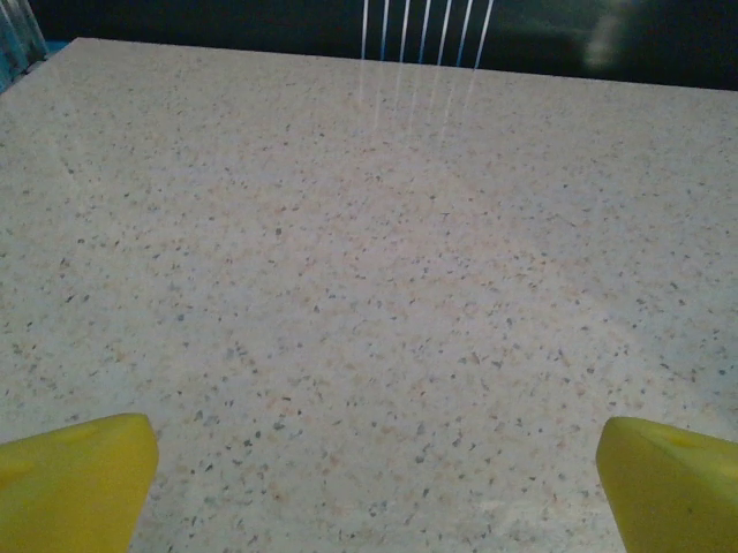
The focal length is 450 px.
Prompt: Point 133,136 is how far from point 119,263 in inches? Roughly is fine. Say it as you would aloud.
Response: five inches

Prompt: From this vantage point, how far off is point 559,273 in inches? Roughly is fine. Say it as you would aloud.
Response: nine inches

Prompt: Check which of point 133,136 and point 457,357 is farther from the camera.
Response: point 133,136

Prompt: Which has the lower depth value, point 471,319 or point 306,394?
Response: point 306,394

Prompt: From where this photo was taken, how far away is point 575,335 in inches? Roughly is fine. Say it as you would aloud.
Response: eight inches

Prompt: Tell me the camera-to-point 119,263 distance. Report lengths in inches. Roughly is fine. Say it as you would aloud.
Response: nine inches

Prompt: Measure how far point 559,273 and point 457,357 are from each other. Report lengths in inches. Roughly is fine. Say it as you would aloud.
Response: three inches

